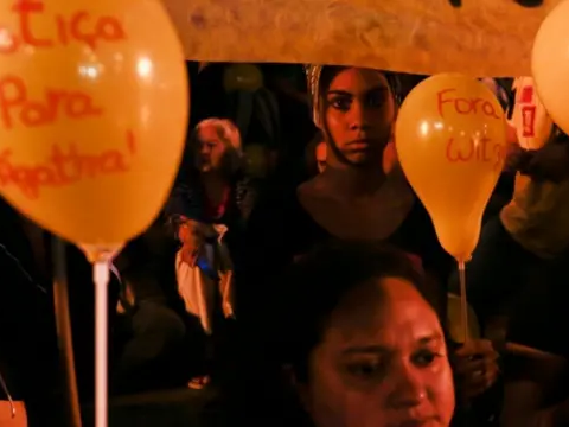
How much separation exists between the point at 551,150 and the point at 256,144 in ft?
2.44

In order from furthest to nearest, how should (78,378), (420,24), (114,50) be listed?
1. (420,24)
2. (78,378)
3. (114,50)

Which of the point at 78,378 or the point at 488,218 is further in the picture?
the point at 488,218

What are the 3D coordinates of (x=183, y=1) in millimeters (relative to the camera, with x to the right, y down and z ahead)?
(-190, -398, 1667)

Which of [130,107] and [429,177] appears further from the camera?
[429,177]

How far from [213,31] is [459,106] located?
49 centimetres

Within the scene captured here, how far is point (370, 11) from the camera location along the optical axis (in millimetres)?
1842

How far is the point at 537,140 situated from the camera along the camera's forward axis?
2013 millimetres

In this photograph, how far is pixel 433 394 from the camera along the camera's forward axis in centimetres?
180

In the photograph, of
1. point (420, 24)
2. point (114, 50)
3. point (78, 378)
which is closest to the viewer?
point (114, 50)

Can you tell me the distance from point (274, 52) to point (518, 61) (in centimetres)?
62

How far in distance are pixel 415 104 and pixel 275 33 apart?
1.02ft

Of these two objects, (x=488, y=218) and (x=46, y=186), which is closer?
(x=46, y=186)

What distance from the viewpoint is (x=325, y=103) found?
1.80 metres

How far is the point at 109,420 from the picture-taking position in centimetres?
162

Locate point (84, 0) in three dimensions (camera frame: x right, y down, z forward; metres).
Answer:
(-0.25, -0.26, 1.10)

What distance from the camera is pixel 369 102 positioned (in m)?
1.83

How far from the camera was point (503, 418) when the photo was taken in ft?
6.49

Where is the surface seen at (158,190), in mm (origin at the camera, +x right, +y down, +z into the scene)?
(-164, -30, 1157)

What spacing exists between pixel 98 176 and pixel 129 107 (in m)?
0.09

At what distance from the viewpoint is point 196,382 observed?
1.67m

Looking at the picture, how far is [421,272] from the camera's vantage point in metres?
1.88

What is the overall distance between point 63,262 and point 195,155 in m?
0.31
